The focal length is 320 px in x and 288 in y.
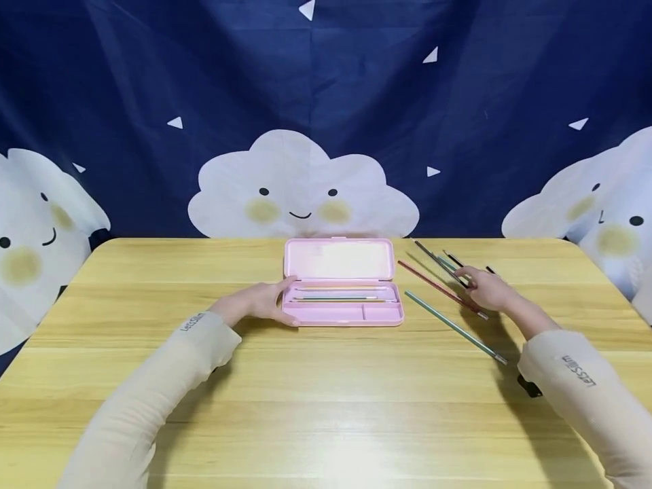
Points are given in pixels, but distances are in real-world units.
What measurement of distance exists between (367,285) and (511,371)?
0.818 ft

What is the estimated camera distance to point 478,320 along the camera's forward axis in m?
0.54

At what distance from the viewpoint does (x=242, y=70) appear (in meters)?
0.42

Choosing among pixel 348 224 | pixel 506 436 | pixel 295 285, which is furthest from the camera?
pixel 348 224

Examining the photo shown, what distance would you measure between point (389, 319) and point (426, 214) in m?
0.25

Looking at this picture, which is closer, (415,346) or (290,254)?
(415,346)

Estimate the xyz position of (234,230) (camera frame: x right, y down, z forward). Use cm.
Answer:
(-19.3, -3.3, 66.0)

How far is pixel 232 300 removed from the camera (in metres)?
0.44

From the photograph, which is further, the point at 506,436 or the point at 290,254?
the point at 290,254

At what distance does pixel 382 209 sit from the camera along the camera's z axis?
24.76 inches

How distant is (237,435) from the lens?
39.6cm

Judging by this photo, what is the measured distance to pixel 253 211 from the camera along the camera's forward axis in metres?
0.63

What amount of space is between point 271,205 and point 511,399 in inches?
19.89

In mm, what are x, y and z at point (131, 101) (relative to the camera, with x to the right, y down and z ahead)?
(-293, -240, 467)

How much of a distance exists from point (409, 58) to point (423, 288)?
39.7cm

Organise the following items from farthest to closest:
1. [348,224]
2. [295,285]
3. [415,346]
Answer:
1. [348,224]
2. [295,285]
3. [415,346]

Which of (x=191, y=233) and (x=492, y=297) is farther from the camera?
(x=191, y=233)

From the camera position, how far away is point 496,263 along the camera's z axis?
632 millimetres

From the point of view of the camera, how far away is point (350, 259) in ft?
1.94

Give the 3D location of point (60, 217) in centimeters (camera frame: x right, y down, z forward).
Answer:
(-49.3, -5.6, 56.9)

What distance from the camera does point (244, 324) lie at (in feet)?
1.70

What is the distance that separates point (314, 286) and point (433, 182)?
30.3 cm

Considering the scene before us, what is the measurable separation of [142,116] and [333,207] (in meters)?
0.36
